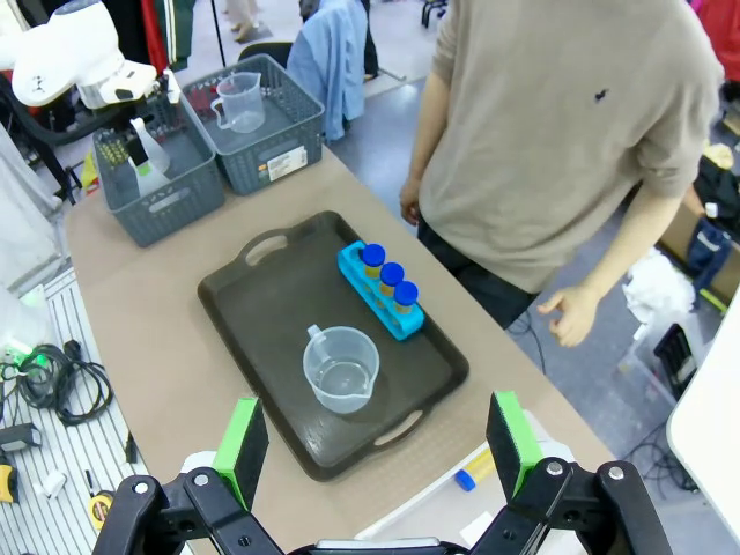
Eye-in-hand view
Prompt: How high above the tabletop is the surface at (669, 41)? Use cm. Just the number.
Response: 48

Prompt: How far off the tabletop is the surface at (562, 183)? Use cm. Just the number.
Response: 23

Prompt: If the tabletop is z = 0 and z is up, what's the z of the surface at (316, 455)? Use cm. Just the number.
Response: 0

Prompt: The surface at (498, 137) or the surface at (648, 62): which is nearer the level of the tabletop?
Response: surface at (498, 137)

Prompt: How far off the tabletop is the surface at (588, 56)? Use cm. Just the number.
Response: 41

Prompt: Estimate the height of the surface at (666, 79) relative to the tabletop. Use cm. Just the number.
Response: 43

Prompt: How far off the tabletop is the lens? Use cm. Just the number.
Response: 62

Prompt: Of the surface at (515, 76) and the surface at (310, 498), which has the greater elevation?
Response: surface at (515, 76)

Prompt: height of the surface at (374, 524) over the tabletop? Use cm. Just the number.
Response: 2

